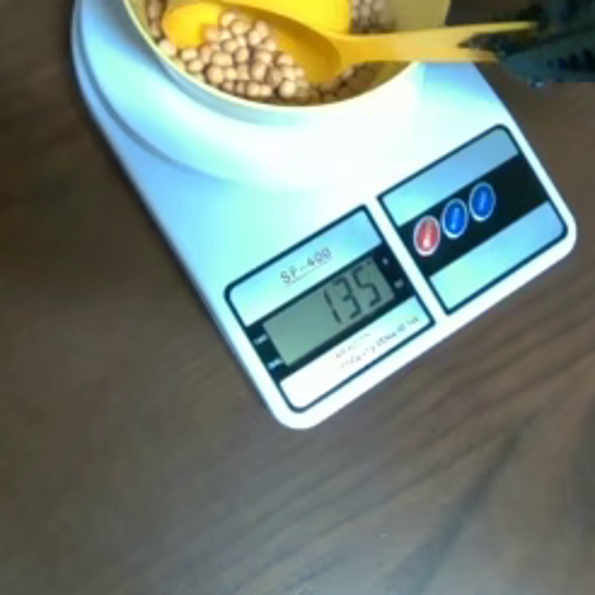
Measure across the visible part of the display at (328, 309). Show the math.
True size ~ 5.2 cm
Edge pixels: (273, 345), (384, 275)
Size in the image = sqrt((384 - 273)**2 + (345 - 275)**2) = 131 px
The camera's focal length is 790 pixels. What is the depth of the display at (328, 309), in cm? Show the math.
Depth = focal length * true size / size in the image = 790 * 5.2 / 131 = 31.4 cm
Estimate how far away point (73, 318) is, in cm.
31.0
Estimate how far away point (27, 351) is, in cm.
30.4
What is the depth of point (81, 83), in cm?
31.4
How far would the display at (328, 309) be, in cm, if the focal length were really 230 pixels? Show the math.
Depth = focal length * true size / size in the image = 230 * 5.2 / 131 = 9.1 cm
